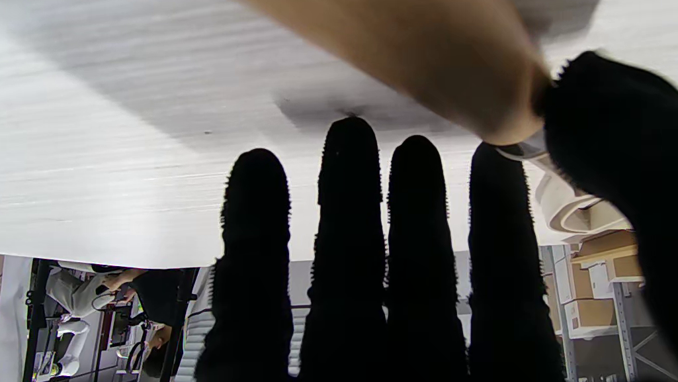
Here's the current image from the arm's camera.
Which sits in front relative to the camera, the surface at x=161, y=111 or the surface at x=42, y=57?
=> The surface at x=42, y=57.
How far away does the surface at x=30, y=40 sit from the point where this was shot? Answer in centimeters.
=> 9 cm.
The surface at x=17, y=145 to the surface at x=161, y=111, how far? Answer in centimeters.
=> 7 cm.
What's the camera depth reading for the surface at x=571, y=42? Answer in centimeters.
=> 10 cm.
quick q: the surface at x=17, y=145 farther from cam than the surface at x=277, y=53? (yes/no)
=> Yes.
